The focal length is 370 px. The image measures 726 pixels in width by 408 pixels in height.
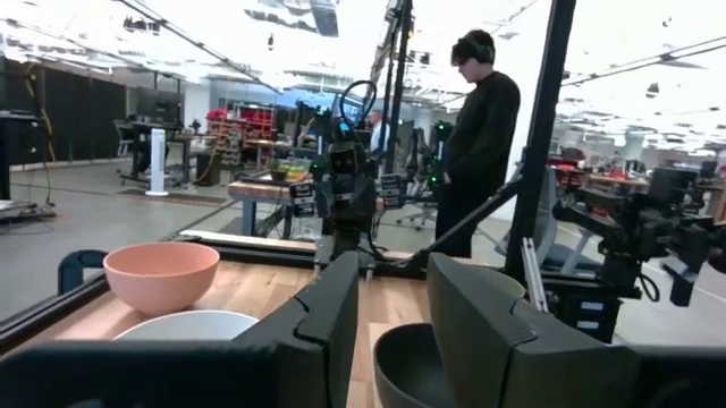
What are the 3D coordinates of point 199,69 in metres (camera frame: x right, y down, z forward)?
(-2.379, -1.966, 5.210)

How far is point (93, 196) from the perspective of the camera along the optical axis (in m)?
4.59

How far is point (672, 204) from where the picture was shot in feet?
2.36

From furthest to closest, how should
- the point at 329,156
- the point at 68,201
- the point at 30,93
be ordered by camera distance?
the point at 68,201
the point at 30,93
the point at 329,156

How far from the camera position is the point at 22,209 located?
3.49 metres

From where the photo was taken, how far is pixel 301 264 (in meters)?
0.77

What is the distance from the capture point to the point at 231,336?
392 mm

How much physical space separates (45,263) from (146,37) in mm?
3736

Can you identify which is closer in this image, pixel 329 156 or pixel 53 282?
pixel 329 156

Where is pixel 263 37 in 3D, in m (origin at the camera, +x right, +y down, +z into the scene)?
(-1.373, -2.282, 4.920)

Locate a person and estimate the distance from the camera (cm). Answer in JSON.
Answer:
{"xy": [477, 136], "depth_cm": 157.8}

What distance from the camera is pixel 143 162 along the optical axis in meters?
5.29

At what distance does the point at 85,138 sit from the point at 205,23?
231.2 centimetres

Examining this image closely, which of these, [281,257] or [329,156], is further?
[281,257]

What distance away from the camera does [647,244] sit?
29.13 inches

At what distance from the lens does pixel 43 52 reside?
4.53 meters

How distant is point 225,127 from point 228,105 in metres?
0.41

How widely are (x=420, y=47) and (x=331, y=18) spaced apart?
1.19m
